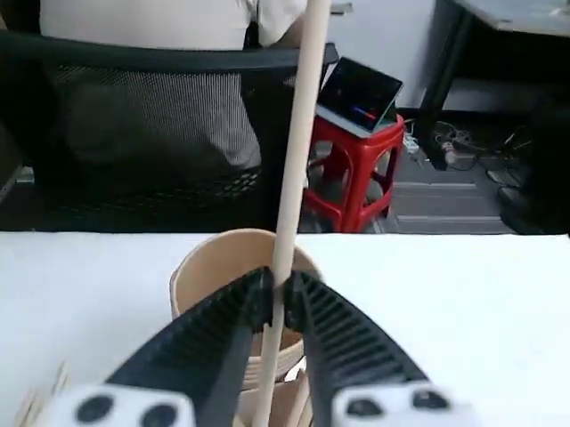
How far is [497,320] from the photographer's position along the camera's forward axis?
409 mm

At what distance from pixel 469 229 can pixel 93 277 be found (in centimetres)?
145.8

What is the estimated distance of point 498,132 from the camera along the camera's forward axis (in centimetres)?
207.1

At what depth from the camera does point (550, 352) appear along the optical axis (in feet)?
1.267

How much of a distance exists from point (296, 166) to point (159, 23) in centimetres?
51.9

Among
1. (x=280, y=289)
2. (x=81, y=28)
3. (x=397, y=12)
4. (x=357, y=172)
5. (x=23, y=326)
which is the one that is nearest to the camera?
(x=280, y=289)

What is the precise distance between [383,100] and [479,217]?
69.4cm

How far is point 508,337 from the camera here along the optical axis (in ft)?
1.299

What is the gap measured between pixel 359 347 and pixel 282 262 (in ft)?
0.156

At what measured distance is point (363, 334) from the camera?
0.323 feet

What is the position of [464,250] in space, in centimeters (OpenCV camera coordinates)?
(21.6, 4.9, 47.5)

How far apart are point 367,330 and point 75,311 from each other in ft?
1.168

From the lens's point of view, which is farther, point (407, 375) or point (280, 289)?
point (280, 289)

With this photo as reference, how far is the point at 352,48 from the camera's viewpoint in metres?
1.950

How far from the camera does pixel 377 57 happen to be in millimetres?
1983

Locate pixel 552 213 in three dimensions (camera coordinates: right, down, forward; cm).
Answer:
(104.8, 1.8, 156.0)

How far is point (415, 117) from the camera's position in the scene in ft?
6.927

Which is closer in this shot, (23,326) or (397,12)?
(23,326)

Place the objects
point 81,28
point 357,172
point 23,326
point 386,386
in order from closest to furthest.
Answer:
point 386,386 < point 23,326 < point 81,28 < point 357,172

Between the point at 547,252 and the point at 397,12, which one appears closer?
the point at 547,252

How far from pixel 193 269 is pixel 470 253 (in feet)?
1.206

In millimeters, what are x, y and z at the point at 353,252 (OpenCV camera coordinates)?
(83, 50, 461)

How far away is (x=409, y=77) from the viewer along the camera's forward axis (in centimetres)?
205.1
